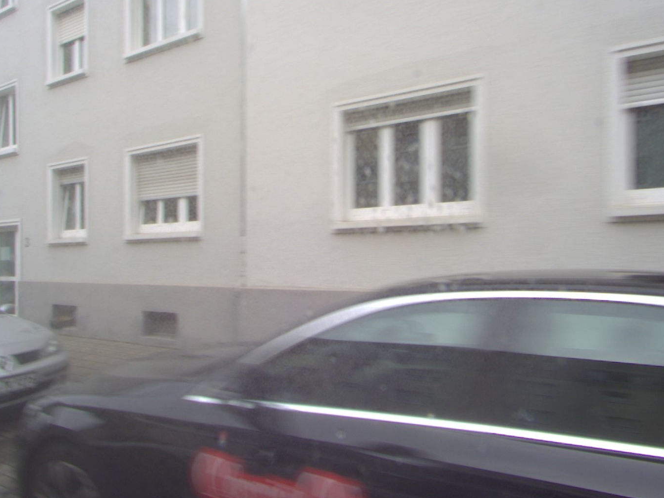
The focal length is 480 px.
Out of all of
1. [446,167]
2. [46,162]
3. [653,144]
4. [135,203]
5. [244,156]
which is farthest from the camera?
[653,144]

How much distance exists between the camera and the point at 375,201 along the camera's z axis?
2720cm

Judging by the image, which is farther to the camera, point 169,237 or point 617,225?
point 169,237

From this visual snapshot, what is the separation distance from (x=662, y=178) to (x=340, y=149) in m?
20.3

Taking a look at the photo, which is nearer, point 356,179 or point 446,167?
point 446,167

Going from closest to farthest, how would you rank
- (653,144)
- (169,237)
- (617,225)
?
(617,225), (169,237), (653,144)

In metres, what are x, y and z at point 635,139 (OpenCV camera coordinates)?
(2.92, -1.01, 4.95)

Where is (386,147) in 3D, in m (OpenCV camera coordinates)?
(0.67, -1.22, 6.15)

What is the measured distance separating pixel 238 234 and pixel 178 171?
5.89ft

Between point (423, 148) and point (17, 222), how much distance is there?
927 cm

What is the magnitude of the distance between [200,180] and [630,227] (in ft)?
18.7

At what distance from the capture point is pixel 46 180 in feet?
31.4

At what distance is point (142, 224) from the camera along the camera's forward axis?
8511mm

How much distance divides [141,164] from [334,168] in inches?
162

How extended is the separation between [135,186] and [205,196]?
1.81 meters

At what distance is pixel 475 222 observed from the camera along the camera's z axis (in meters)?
5.37

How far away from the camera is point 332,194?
20.5 feet

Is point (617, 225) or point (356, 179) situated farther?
point (356, 179)

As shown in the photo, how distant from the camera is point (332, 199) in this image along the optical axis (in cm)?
624

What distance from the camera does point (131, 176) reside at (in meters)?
8.40

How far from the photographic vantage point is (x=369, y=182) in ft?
90.5

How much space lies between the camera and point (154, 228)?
27.3ft

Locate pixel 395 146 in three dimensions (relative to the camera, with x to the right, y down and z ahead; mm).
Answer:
(774, -1210, 6090)
